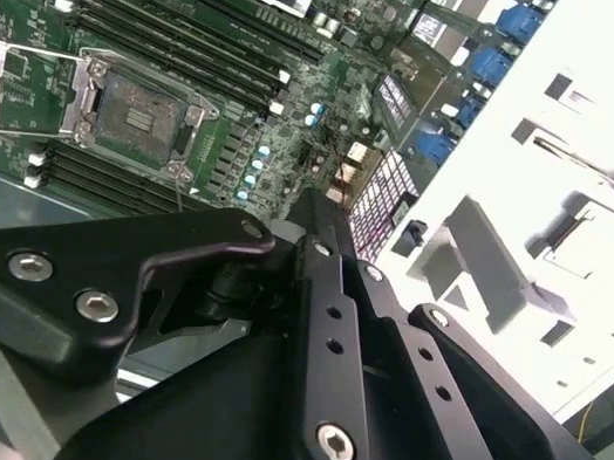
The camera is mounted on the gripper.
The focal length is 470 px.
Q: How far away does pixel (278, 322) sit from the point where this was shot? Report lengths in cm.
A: 10.7 cm
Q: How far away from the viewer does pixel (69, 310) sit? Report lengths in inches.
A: 2.6 in
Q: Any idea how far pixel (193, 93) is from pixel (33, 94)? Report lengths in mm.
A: 118 mm
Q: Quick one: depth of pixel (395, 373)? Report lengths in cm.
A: 9.2 cm
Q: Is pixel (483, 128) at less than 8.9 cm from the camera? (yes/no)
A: no
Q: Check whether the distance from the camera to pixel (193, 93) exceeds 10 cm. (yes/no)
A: yes
